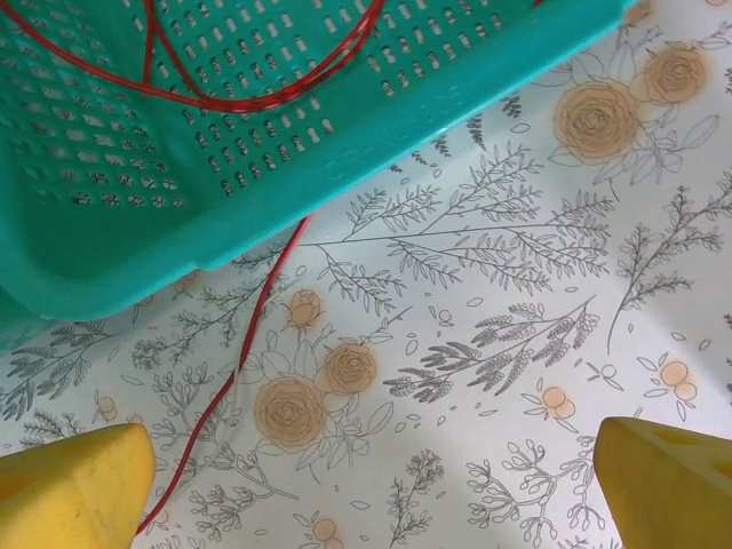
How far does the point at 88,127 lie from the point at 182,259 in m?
0.110

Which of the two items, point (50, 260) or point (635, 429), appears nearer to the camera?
point (635, 429)

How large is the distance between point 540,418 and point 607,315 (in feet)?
0.201

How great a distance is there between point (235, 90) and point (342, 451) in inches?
7.88

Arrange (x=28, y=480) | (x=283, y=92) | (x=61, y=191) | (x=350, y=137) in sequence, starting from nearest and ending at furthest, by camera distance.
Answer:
(x=28, y=480) < (x=350, y=137) < (x=61, y=191) < (x=283, y=92)

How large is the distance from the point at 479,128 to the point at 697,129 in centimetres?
10.3

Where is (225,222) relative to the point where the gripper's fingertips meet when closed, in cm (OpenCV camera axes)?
(-4.3, -5.1, 3.8)

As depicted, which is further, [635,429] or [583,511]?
[583,511]

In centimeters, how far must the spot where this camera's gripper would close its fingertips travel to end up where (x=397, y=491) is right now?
16.0

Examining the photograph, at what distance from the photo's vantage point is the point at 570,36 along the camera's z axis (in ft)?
0.392

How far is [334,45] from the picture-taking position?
0.759ft

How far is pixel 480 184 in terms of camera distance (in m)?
0.226

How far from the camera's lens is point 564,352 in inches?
8.72

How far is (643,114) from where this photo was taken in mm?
216

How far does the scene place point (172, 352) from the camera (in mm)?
247

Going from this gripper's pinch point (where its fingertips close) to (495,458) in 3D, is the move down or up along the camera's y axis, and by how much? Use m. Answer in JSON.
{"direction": "down", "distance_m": 0.058}

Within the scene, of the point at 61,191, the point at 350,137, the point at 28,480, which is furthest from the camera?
the point at 61,191

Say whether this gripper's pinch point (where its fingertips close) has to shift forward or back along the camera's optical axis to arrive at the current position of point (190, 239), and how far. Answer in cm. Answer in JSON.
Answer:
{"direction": "forward", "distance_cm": 3.9}

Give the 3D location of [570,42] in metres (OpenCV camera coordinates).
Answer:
(0.054, -0.063, 0.120)

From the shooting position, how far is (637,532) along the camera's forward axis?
8.2 cm

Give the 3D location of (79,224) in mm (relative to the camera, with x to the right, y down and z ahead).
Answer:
(-107, -18, 164)

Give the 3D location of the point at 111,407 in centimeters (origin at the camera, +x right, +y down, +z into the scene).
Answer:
(-14.7, 7.6, 25.2)

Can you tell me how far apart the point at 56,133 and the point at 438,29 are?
0.594 ft

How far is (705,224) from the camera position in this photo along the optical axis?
0.213 meters

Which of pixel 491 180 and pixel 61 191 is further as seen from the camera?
pixel 491 180

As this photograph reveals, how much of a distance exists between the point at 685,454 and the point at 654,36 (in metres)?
0.221

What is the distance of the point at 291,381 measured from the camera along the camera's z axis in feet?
0.784
